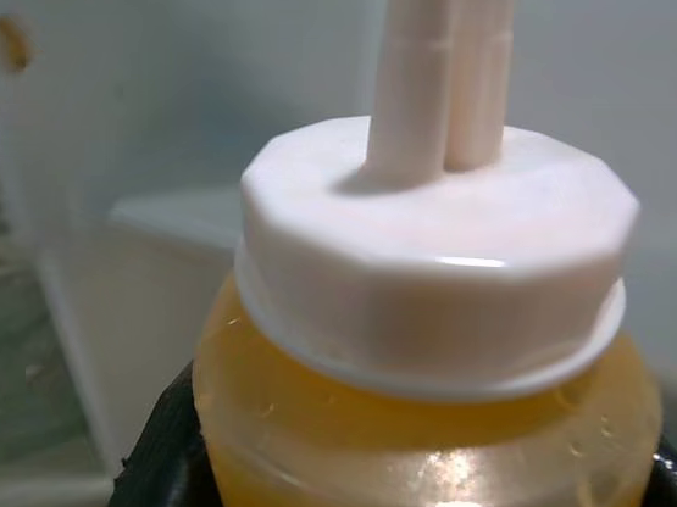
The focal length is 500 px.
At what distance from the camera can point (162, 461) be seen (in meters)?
0.06

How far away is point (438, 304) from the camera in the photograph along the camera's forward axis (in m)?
0.06

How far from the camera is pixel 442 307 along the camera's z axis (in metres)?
0.06

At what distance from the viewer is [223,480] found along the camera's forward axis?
0.198ft

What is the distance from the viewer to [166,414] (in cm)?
6.4
